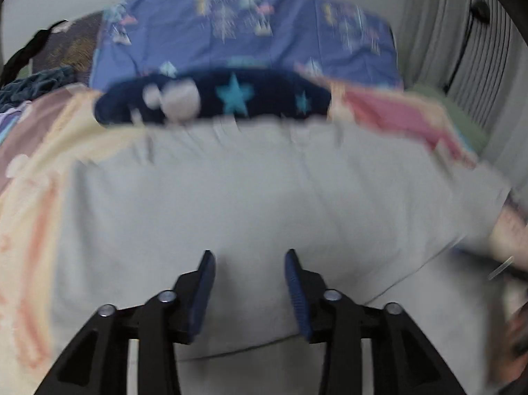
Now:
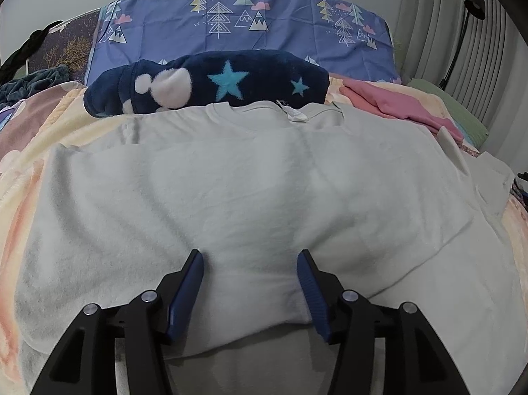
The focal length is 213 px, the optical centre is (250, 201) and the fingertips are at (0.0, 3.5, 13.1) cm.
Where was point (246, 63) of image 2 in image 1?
[252, 81]
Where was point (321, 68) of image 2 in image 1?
[324, 83]
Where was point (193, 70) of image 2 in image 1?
[200, 85]
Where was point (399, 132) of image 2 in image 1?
[393, 150]
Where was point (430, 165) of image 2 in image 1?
[422, 182]
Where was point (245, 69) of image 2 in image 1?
[252, 86]
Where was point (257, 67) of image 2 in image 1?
[263, 84]
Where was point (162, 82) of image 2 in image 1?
[172, 99]
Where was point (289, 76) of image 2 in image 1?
[293, 92]
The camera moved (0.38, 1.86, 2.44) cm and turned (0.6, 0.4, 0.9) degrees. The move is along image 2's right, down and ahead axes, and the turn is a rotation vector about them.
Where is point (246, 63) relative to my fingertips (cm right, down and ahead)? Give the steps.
Match in image 1: (252, 81)
Lens distortion: too large to triangulate
Depth ≈ 24.3 cm
Right of the camera ≈ -0.6 cm
Down from the camera ≈ -18.5 cm
Offset = (right, down, depth) − fingertips = (-0.6, -18.5, 24.3) − (0.0, 3.5, 13.1) = (-0.6, -22.0, 11.2) cm
Between the fingers? no
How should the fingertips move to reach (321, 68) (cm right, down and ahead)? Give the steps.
Match in image 1: (324, 83)
Lens distortion: too large to triangulate
Depth ≈ 24.6 cm
Right of the camera ≈ 10.0 cm
Down from the camera ≈ -18.8 cm
Offset = (right, down, depth) − fingertips = (10.0, -18.8, 24.6) − (0.0, 3.5, 13.1) = (10.0, -22.3, 11.5) cm
Between the fingers? no
